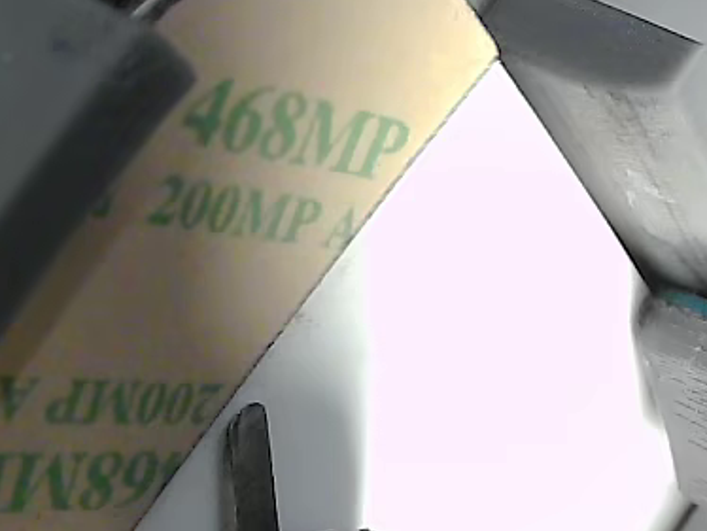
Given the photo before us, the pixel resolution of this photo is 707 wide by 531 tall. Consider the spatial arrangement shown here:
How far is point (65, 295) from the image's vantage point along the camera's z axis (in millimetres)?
90

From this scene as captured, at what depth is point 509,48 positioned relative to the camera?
0.111 meters

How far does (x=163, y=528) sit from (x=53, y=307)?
2.7 cm

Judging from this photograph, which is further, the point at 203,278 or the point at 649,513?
the point at 649,513

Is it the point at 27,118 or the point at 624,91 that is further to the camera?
the point at 624,91

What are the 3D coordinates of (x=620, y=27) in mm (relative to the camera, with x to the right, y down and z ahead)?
(22, -20, 107)

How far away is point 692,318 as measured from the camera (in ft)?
0.437

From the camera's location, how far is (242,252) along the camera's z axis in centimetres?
10.0

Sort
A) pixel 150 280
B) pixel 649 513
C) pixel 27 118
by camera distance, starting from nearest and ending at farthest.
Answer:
1. pixel 27 118
2. pixel 150 280
3. pixel 649 513

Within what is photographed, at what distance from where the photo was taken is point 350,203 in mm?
105

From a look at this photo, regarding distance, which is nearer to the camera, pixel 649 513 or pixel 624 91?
pixel 624 91

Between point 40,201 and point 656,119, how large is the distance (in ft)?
0.188

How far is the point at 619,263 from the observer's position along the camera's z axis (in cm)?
14.0

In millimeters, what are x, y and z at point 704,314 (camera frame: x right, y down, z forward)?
(36, 5, 132)

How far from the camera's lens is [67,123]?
6.7 cm

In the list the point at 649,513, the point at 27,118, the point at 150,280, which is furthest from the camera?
the point at 649,513

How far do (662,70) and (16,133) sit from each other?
0.185 ft

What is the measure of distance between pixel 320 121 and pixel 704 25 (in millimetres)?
1797

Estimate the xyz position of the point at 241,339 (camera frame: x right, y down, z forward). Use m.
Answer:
(-0.009, 0.006, 0.104)

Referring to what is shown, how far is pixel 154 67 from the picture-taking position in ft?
0.225

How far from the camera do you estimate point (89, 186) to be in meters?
0.070
